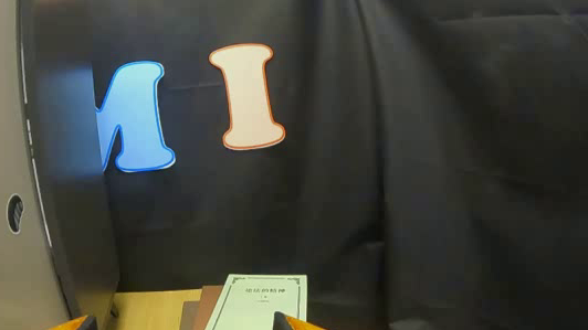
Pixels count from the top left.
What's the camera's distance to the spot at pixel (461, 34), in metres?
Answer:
0.651 m.
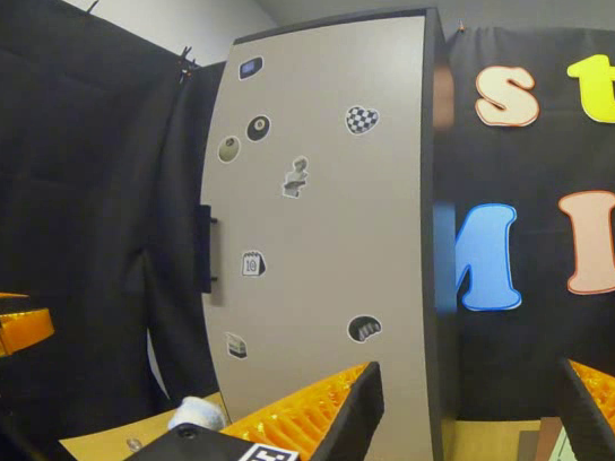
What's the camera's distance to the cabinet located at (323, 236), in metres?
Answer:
0.500 m.
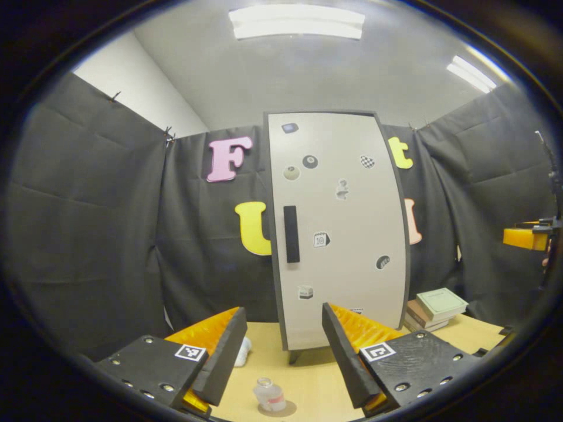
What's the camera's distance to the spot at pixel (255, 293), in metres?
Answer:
0.961 m.
